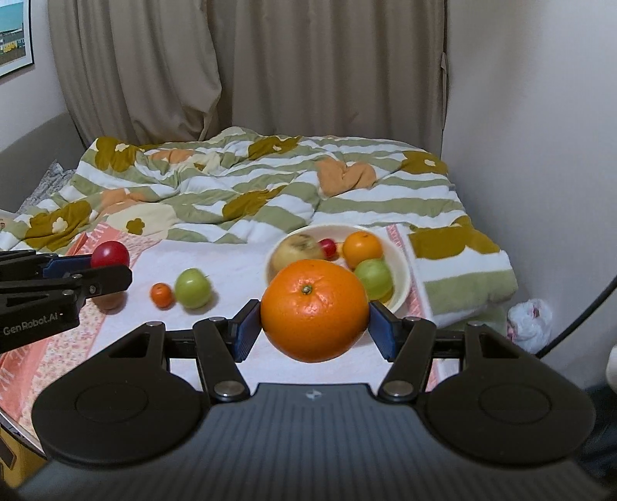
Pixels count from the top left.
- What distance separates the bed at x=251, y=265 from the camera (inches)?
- The bed at x=251, y=265 sits about 17.3in away.
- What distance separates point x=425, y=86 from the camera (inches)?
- Point x=425, y=86 sits about 48.7in away.
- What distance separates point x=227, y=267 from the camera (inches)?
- Point x=227, y=267 sits about 17.2in away.
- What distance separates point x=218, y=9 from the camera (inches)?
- Point x=218, y=9 sits about 39.6in away.
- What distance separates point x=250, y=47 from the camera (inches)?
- Point x=250, y=47 sits about 44.8in away.
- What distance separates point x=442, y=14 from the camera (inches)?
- Point x=442, y=14 sits about 36.7in away.
